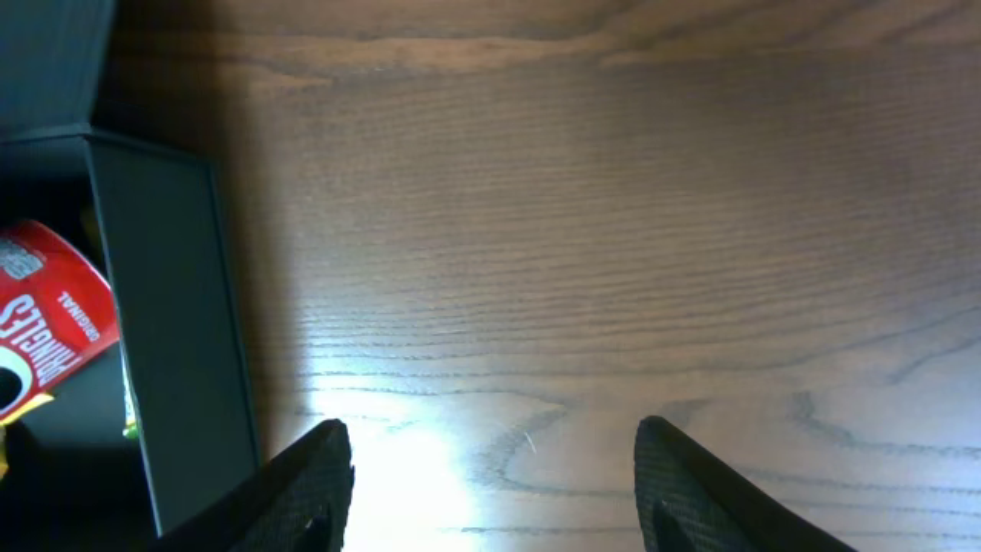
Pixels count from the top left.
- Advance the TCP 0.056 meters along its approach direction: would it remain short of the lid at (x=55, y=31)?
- Yes
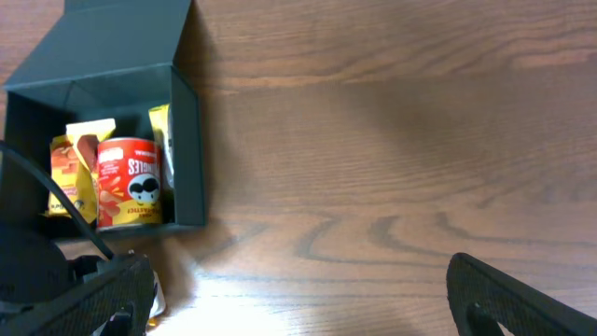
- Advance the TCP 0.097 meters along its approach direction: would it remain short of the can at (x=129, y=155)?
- Yes
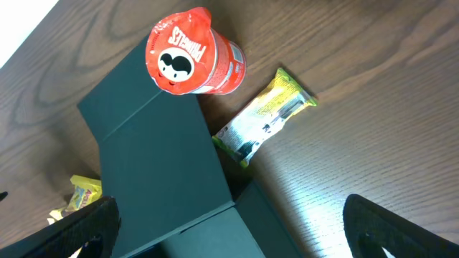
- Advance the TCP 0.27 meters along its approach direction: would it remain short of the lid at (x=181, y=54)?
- No
